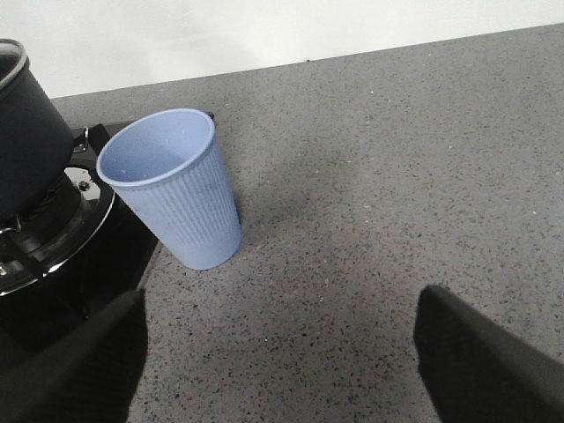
The gripper tips — how far from the light blue ribbed cup (cm)? Answer in JSON.
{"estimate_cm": 24.8}
How should the jaws travel relative to themselves to get to the metal-rimmed lid (cm)? Answer in JSON. Use signs: + is right and up and forward.
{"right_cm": -21.8, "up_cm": 6.1, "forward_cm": 27.7}
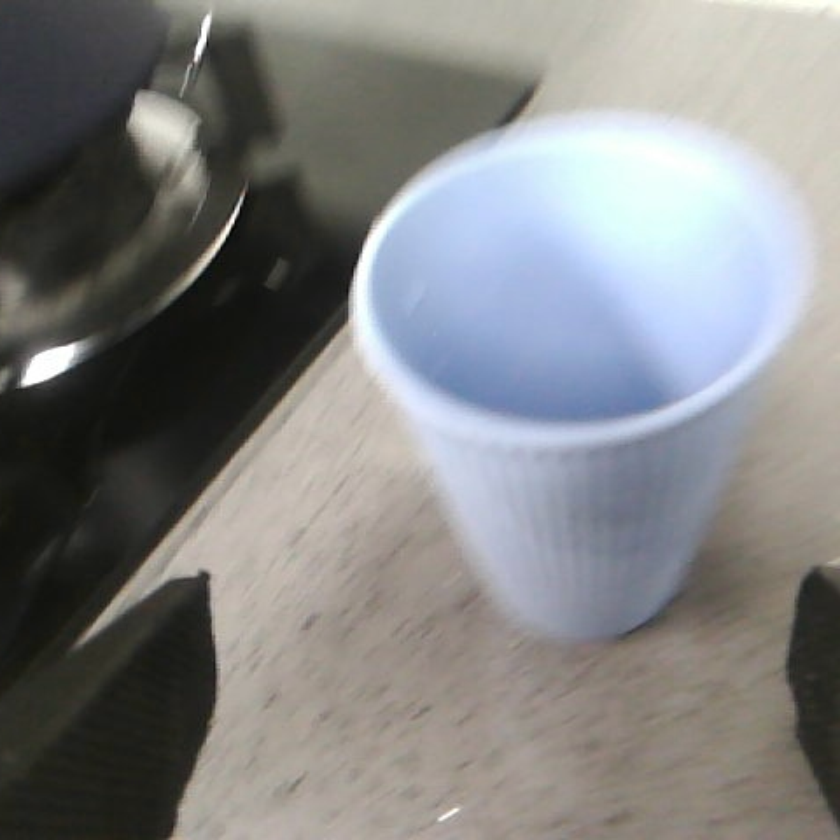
The gripper tips — how far from the cup (cm)? Answer in JSON.
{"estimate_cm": 10.9}
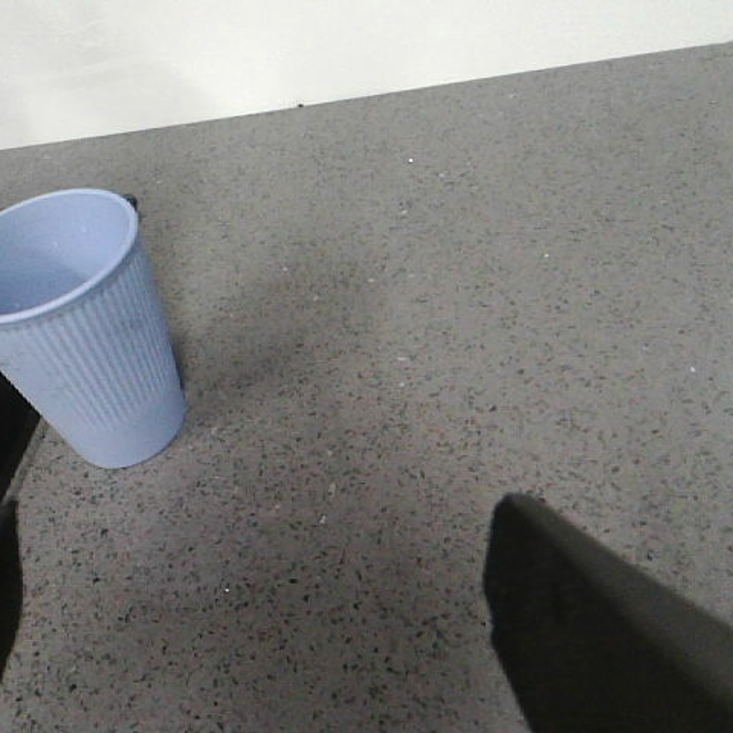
The gripper tips — how far from the light blue ribbed cup (cm)? Answer in JSON.
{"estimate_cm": 24.5}
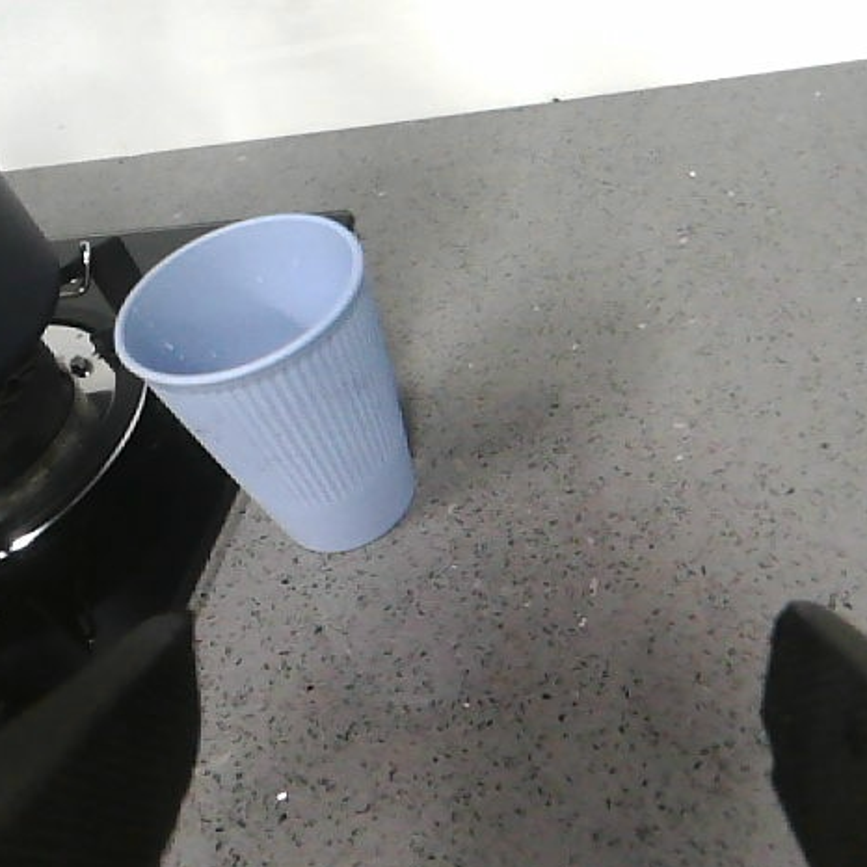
The gripper tips — how far from the light blue ribbed cup (cm)? Answer in JSON.
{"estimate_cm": 24.7}
